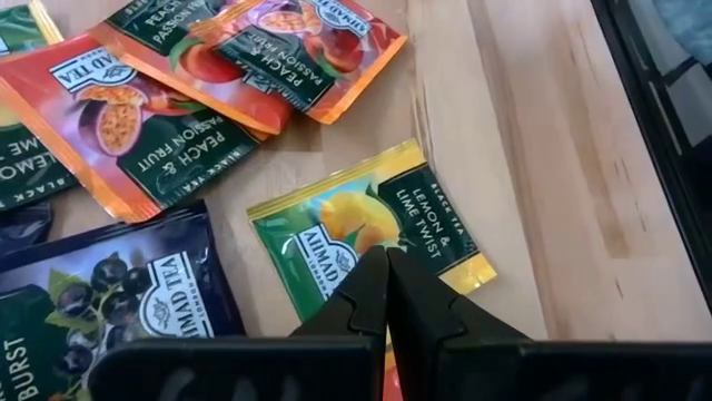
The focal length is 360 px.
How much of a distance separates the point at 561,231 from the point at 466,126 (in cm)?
6.5

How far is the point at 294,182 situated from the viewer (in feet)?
0.460

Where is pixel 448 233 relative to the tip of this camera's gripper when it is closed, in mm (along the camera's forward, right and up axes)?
(37, 27, 7)

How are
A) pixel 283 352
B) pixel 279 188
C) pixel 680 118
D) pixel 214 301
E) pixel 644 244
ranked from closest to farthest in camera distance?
pixel 283 352
pixel 214 301
pixel 279 188
pixel 644 244
pixel 680 118

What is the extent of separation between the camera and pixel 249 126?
13.5 centimetres

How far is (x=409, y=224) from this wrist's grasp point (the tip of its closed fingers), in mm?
37

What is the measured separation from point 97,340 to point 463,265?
125 mm

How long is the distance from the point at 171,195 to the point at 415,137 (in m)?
0.101

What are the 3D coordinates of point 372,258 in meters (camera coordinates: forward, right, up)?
(0.095, 0.004, -0.015)

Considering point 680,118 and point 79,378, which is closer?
point 79,378

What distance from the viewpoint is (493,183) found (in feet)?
0.538

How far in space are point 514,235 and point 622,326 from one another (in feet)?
0.203

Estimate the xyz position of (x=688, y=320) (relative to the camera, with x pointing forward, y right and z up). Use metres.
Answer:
(0.166, 0.153, -0.054)

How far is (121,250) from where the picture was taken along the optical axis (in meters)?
0.113

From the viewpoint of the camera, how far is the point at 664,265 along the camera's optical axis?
0.174m

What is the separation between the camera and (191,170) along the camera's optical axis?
0.126 m

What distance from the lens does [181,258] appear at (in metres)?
0.117

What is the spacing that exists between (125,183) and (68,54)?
0.182 feet

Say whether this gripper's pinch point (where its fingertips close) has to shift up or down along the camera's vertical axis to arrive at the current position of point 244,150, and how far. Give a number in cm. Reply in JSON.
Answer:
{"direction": "up", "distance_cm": 3.9}

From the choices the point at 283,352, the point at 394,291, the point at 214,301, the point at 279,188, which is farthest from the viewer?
the point at 279,188

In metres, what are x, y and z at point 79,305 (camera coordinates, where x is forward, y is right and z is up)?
(0.105, -0.082, -0.030)

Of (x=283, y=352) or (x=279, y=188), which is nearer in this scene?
(x=283, y=352)

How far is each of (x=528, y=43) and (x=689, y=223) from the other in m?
0.127

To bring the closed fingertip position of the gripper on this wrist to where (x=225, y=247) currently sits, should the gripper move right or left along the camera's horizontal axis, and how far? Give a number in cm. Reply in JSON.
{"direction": "left", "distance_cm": 5.7}

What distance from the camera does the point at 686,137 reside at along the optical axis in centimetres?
20.9

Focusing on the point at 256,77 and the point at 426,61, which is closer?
the point at 256,77

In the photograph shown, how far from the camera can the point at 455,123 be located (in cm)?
17.0
